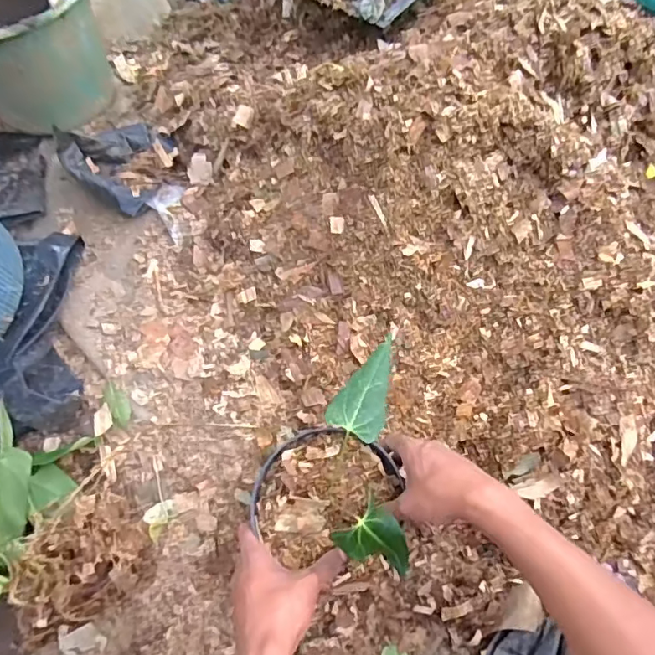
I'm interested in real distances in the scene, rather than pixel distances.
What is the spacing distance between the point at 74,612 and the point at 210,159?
2.123 ft

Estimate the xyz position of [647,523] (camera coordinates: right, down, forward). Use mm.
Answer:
(403, 247, 606)

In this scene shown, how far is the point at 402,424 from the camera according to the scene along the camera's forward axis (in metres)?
0.68

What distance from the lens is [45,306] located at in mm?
790

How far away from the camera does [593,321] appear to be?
0.69m

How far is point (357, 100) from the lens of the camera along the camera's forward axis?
0.70m

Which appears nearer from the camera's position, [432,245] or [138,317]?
[432,245]

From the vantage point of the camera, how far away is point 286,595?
45.2cm

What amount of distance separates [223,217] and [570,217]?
0.51 m

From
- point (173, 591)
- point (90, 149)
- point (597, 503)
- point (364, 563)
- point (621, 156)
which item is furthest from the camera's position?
point (90, 149)

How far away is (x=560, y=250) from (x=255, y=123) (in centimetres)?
51.1

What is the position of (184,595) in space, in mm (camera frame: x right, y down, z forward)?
(-172, 331, 658)

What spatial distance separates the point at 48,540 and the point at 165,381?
226 millimetres

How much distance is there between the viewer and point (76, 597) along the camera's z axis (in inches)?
24.49

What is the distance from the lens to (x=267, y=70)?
951 millimetres

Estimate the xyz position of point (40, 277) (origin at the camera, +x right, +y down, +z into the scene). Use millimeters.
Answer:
(-406, -71, 795)

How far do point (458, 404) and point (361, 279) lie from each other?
220 millimetres

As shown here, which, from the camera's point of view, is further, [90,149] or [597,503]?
[90,149]

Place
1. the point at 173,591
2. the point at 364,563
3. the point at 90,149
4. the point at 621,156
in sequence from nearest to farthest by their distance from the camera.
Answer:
the point at 364,563, the point at 173,591, the point at 621,156, the point at 90,149

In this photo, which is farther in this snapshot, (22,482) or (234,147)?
(234,147)

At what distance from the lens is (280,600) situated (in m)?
0.45

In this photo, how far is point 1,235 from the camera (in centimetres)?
73.7

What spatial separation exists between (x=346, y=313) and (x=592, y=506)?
1.315 feet
